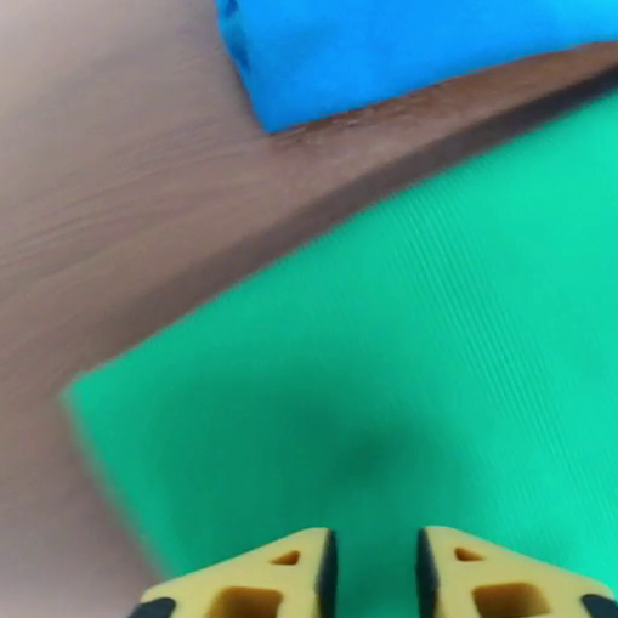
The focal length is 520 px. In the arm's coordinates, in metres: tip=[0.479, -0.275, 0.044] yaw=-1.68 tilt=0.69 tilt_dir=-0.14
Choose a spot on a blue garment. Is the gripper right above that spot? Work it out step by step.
Blue garment: at (353, 6)
Where the gripper would land: (394, 515)
Error right in the image ≈ -0.011 m
Error up in the image ≈ 0.113 m
Image right, in the arm's axes = (cos(yaw), sin(yaw)) = (cos(-1.68), sin(-1.68)) = (-0.109, -0.994)
Image up, in the arm's axes = (-sin(yaw), cos(yaw)) = (0.994, -0.109)
Move = error right × image right + error up × image up = -0.011 × (-0.109, -0.994) + 0.113 × (0.994, -0.109) = (0.114, -0.001) m
Goal = tip + move = (0.479, -0.275) + (0.114, -0.001) = (0.593, -0.276) m
Length of the move = √(0.114² + (-0.001)²) = 0.114 m
Lined up (within 0.02 m)? 0.114 ≥ 0.02, so no
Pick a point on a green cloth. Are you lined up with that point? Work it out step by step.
Green cloth: at (577, 352)
Where the gripper would land: (394, 515)
Error right in the image ≈ 0.044 m
Error up in the image ≈ 0.038 m
Image right, in the arm's axes = (cos(yaw), sin(yaw)) = (cos(-1.68), sin(-1.68)) = (-0.109, -0.994)
Image up, in the arm's axes = (-sin(yaw), cos(yaw)) = (0.994, -0.109)
Move = error right × image right + error up × image up = 0.044 × (-0.109, -0.994) + 0.038 × (0.994, -0.109) = (0.033, -0.048) m
Goal = tip + move = (0.479, -0.275) + (0.033, -0.048) = (0.512, -0.323) m
Length of the move = √(0.033² + (-0.048)²) = 0.058 m
Lined up (within 0.02 m)? 0.058 ≥ 0.02, so no
